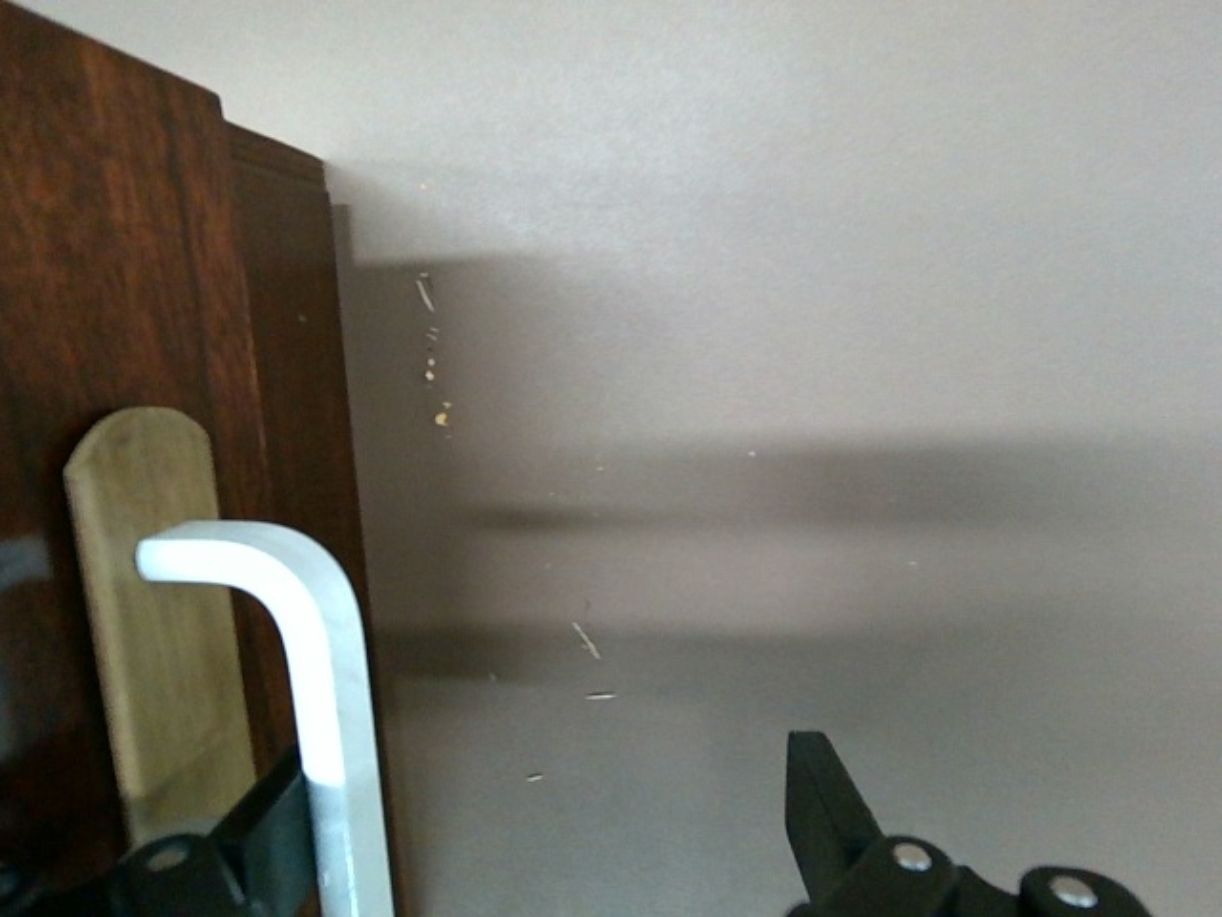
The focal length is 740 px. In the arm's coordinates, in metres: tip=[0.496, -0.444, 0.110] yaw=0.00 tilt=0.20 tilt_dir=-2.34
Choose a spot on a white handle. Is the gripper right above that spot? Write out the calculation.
White handle: at (270, 562)
Spot straight below the gripper: (634, 556)
Error right in the picture ≈ -0.044 m
Error up in the picture ≈ 0.055 m
Picture right, in the arm's axes = (cos(yaw), sin(yaw)) = (cos(0.00), sin(0.00)) = (1.000, 0.000)
Picture up, in the arm's axes = (-sin(yaw), cos(yaw)) = (0.000, 1.000)
Move = error right · picture right + error up · picture up = -0.044 · (1.000, 0.000) + 0.055 · (0.000, 1.000) = (-0.044, 0.055) m
New position = tip + move = (0.496, -0.444) + (-0.044, 0.055) = (0.452, -0.389) m
Length of the move = √((-0.044)² + 0.055²) = 0.070 m
Lined up (within 0.02 m)? 0.070 ≥ 0.02, so no
